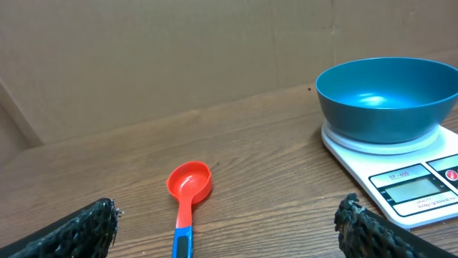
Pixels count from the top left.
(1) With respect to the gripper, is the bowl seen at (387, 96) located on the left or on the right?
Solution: right
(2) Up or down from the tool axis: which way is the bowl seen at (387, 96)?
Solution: down
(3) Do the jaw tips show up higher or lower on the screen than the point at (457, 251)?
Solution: higher
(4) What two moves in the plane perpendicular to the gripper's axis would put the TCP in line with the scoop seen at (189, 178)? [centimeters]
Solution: left by 6.2 centimeters and down by 15.4 centimeters
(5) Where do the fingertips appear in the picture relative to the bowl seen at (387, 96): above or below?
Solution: below
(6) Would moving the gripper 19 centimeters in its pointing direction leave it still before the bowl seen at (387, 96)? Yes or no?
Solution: yes
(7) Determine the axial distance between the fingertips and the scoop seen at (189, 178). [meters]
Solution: approximately 0.219 meters
